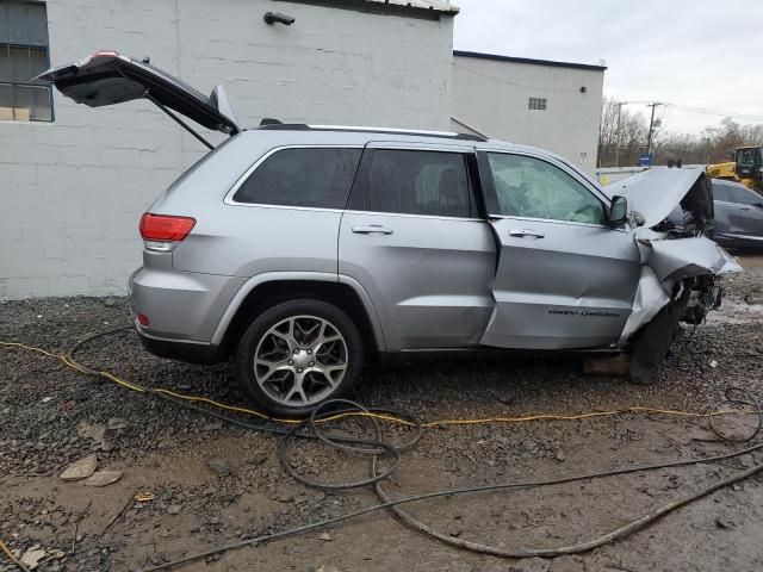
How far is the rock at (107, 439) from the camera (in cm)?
360.6
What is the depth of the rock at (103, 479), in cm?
326.0
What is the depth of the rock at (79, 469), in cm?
332.6
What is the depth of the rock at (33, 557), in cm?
261.9
